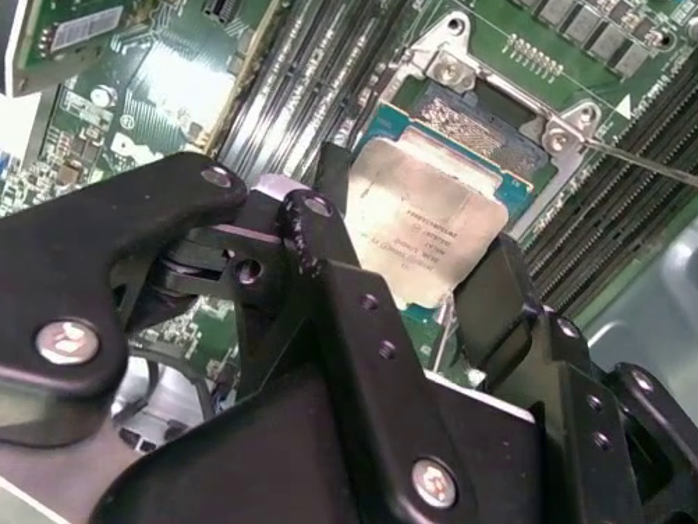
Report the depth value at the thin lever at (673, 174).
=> around 19.5 cm
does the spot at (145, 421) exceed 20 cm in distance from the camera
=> yes
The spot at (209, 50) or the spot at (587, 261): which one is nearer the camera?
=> the spot at (209, 50)
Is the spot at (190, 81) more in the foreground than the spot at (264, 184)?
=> no
